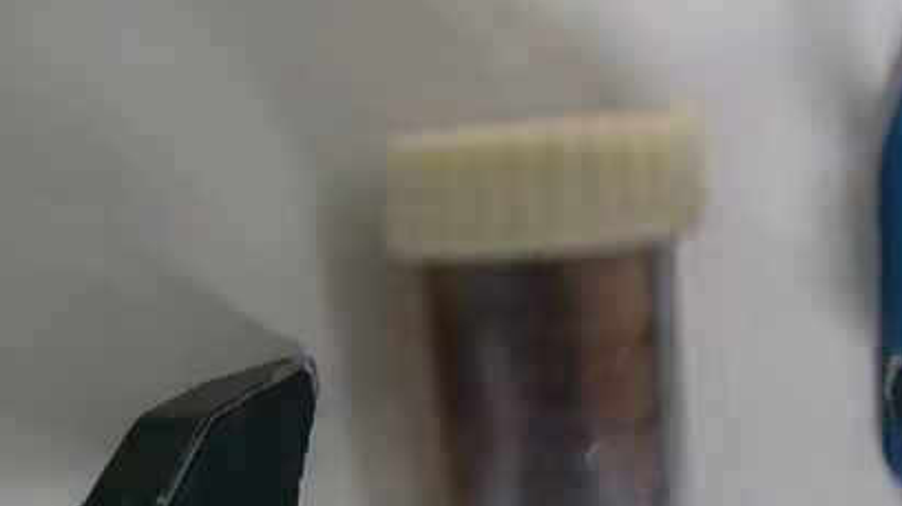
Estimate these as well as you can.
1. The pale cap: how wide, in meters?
0.015 m.
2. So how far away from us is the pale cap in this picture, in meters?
0.092 m.
